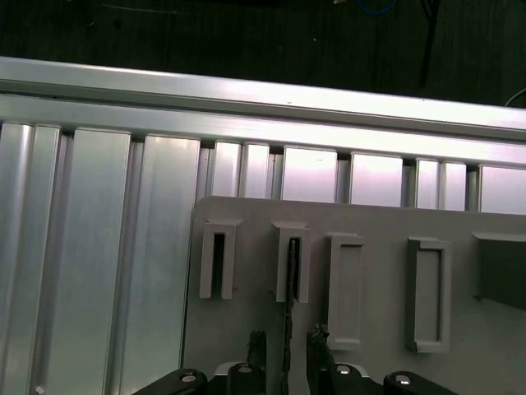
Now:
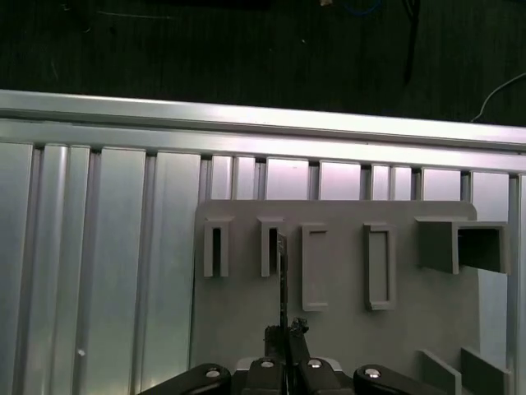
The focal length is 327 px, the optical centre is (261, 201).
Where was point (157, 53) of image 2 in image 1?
[162, 48]
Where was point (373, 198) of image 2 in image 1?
[419, 204]
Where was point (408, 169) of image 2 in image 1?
[463, 166]
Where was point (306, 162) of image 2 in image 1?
[334, 154]
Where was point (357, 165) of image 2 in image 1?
[399, 160]
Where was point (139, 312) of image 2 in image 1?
[115, 339]
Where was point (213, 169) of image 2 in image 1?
[215, 158]
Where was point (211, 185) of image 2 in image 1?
[213, 179]
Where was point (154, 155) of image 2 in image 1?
[142, 140]
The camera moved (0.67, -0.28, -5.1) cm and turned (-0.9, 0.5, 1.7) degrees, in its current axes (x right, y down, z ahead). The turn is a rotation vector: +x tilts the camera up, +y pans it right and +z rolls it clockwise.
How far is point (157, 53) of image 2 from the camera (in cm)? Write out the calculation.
Match in image 1: (162, 48)
Lens distortion: small
Without the rotation = (162, 48) rotated by (0.9, -0.5, -1.7) degrees = (153, 44)
Parallax in y = 44 - 53 = -9 px, too small to triangulate
Estimated depth ≈ 103.8 cm
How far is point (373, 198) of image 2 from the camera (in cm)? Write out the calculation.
Match in image 1: (419, 204)
Lens distortion: small
Without the rotation = (419, 204) rotated by (0.9, -0.5, -1.7) degrees = (415, 194)
Parallax in x = 415 - 373 = 42 px
Pixels from centre = 415 - 261 = 154 px
Depth = (focal length * move right - pixels from centre * move ahead) / parallax = (327 * 0.67 - 154 * (-5.1)) / 42 = (219.09 - (-785.4)) / 42 = 1004.49 / 42 = 23.9 cm
